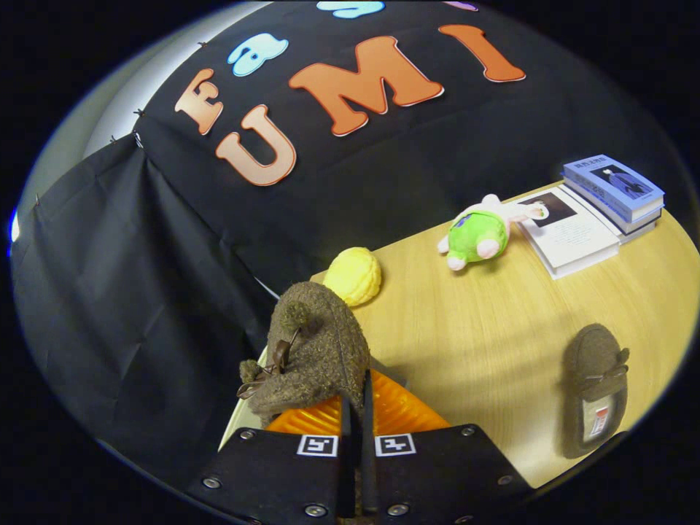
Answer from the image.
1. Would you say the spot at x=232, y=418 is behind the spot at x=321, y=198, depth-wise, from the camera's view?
No
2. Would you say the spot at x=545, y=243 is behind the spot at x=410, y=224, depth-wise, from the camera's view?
No
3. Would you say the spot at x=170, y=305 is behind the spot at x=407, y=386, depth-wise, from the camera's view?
Yes
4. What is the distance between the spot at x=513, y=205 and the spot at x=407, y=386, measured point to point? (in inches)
16.5
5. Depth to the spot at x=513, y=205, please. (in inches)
14.3
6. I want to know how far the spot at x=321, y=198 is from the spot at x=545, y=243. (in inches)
26.9
